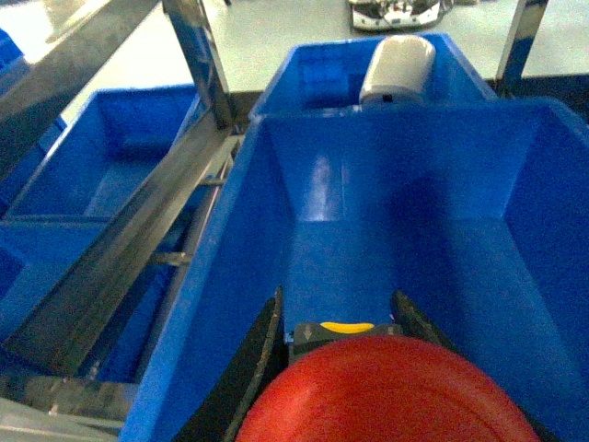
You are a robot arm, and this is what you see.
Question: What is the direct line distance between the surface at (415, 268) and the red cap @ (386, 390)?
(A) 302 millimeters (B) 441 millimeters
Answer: (B)

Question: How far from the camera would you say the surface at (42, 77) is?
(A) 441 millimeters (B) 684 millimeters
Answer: (A)

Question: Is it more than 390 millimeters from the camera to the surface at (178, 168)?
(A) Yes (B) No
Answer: (A)

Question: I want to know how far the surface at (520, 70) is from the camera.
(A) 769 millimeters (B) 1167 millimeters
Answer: (A)

